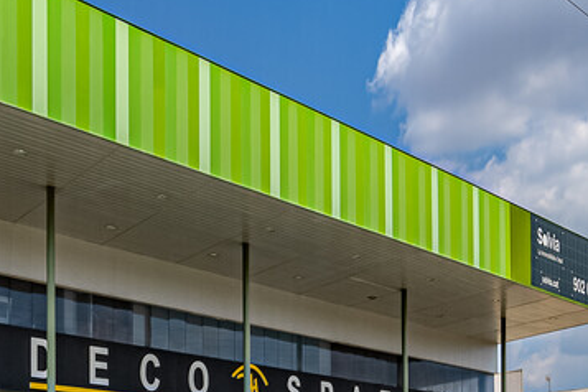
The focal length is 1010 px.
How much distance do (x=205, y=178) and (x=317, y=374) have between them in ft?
63.6

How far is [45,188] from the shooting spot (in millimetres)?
33771

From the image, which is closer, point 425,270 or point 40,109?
point 40,109

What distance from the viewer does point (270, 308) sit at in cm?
4836

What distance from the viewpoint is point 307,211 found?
37.5m

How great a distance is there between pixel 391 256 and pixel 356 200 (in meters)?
4.82

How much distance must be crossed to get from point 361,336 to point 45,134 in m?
28.3

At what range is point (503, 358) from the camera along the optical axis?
2362 inches

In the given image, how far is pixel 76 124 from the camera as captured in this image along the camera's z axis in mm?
29054

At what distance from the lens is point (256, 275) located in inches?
1819

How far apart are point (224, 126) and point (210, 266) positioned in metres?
11.1

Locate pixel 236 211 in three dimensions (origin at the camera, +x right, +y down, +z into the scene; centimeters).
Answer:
(-211, 57, 3692)

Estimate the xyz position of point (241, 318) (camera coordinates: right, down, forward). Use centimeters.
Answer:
(-240, 560, 4607)

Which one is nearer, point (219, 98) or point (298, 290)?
point (219, 98)

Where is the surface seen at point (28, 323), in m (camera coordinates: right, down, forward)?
(-9.89, 4.76, 36.81)

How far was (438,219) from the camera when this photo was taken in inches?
1785

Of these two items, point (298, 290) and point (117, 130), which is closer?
point (117, 130)

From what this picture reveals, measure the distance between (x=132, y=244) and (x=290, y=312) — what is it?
38.3 feet

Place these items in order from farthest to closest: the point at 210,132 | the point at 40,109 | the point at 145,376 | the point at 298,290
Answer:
the point at 298,290 > the point at 145,376 > the point at 210,132 > the point at 40,109

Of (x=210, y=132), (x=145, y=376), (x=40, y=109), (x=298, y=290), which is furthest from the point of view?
(x=298, y=290)

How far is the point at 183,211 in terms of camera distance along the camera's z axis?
1452 inches

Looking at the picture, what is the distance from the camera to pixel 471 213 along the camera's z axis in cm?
4780

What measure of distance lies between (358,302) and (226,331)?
974 centimetres
